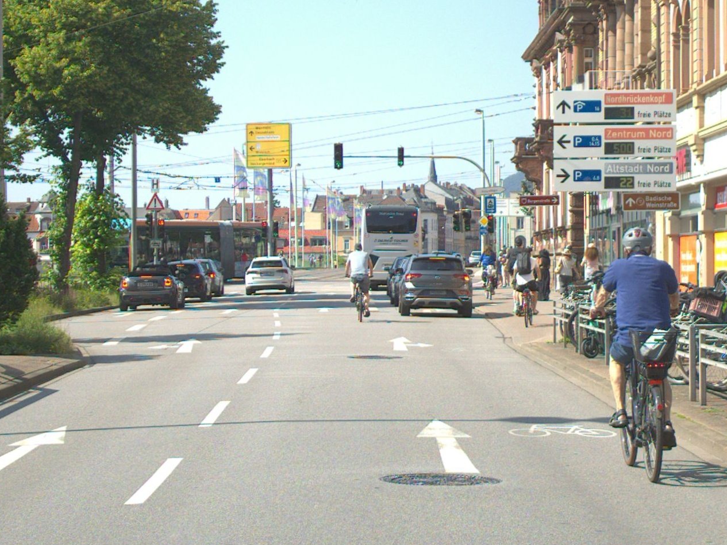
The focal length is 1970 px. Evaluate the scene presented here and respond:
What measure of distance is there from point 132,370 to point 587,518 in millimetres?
15976

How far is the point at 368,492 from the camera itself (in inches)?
516

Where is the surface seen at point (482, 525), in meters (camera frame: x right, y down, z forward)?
(0.69, 1.46, 11.43)

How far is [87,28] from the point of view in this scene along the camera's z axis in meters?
56.4

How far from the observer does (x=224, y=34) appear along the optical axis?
60.1 meters

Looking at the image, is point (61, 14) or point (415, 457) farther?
point (61, 14)

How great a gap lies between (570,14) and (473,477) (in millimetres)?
62248

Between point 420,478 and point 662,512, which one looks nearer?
point 662,512

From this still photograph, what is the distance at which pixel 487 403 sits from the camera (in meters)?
20.8

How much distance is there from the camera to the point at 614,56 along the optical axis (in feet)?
216

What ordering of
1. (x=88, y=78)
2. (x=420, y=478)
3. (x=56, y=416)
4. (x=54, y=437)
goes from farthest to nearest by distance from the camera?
(x=88, y=78) > (x=56, y=416) > (x=54, y=437) > (x=420, y=478)

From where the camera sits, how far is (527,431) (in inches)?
694

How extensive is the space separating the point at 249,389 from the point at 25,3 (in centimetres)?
3601

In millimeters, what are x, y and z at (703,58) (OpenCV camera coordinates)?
(8067, -5026, 46615)

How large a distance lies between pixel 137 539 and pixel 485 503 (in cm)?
251

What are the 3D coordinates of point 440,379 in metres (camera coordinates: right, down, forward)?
(0.95, 1.31, 24.12)

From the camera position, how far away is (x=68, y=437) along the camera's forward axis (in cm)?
1793

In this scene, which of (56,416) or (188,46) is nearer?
(56,416)

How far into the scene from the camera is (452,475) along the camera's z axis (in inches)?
552

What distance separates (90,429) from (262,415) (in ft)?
6.09

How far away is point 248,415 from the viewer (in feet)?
63.6

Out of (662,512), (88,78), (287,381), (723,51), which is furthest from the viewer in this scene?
(88,78)

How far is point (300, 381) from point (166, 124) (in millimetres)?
38697
